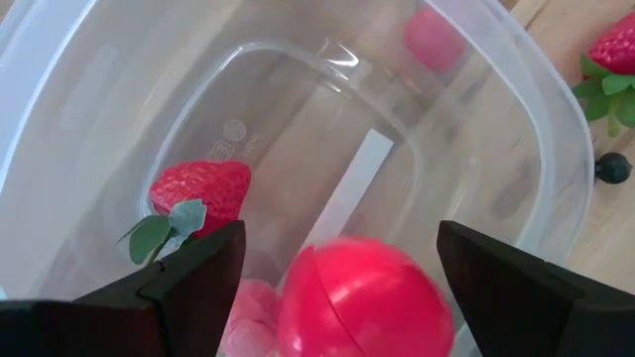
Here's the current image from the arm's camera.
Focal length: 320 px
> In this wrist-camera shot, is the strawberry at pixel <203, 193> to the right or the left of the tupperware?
left
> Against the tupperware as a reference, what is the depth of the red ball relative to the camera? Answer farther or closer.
closer
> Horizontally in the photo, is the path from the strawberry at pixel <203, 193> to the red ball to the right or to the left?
right
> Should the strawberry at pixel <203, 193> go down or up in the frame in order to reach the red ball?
down
